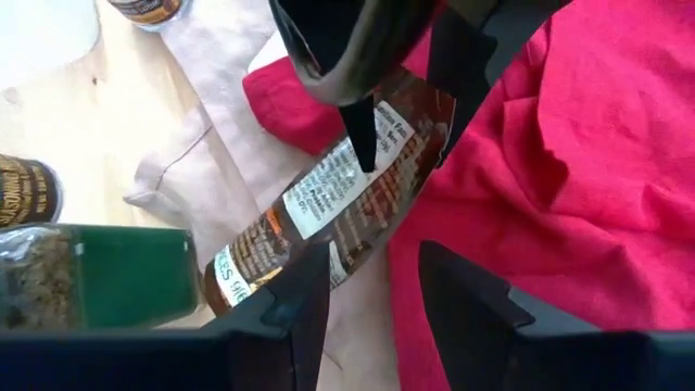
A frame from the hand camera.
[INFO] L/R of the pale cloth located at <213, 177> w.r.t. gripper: Left
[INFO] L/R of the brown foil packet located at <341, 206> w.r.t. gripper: Left
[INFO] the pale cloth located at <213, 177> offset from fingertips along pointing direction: 7.8 centimeters
